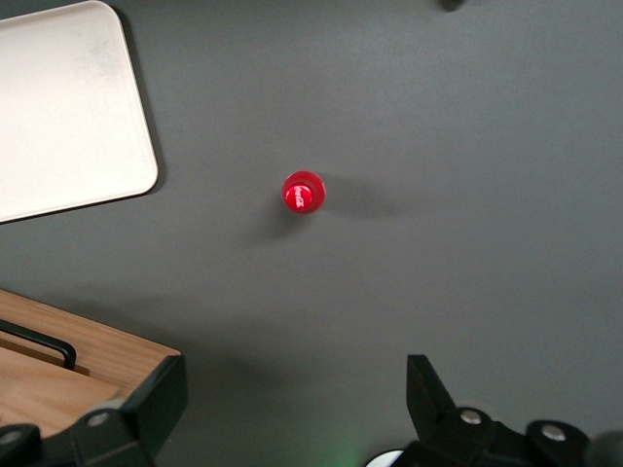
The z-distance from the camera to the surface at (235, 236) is 57 cm.
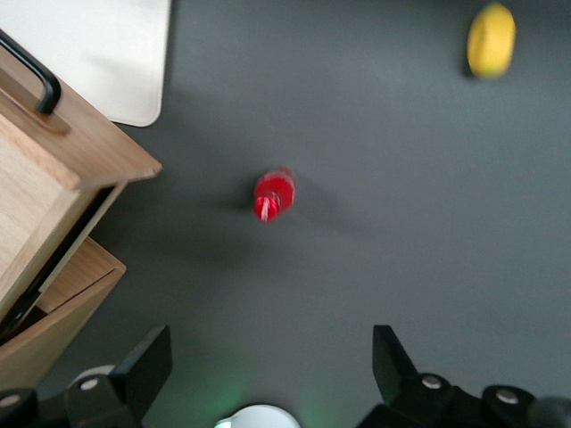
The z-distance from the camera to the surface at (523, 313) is 59 cm.
